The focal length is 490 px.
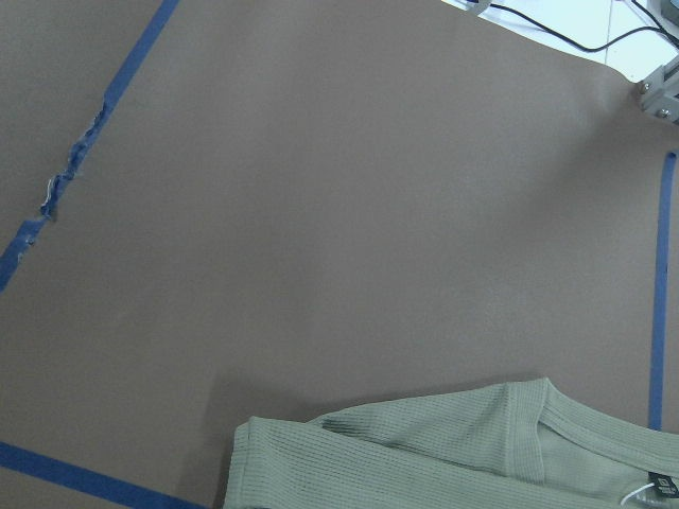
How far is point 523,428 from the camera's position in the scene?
0.950ft

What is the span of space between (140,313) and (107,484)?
8.5 cm

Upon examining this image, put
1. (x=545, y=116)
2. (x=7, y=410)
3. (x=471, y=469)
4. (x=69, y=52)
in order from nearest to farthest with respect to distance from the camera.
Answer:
(x=7, y=410), (x=471, y=469), (x=69, y=52), (x=545, y=116)

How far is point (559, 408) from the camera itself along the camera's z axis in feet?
0.988

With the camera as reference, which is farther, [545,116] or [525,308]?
[545,116]

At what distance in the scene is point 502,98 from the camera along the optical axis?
1.248ft

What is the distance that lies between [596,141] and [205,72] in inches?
11.75

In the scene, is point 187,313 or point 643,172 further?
point 643,172

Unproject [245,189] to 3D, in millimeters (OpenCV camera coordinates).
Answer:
(-59, -42, 307)

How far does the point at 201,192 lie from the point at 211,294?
0.064 m

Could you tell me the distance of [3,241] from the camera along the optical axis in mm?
265

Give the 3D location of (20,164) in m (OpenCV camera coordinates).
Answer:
(-0.183, -0.053, 0.282)

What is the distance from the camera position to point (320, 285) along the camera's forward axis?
0.972ft

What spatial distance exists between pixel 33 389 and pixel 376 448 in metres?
0.177

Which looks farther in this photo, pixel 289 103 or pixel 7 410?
pixel 289 103

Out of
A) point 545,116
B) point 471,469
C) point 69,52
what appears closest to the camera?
point 471,469

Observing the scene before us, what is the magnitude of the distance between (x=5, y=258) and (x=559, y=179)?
361 millimetres

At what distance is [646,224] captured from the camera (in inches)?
14.58

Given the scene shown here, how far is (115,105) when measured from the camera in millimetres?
307

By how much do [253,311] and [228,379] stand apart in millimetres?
40

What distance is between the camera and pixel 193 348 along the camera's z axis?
0.268m

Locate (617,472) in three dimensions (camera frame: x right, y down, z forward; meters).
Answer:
(0.168, 0.130, 0.296)

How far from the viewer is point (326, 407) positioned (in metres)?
0.275
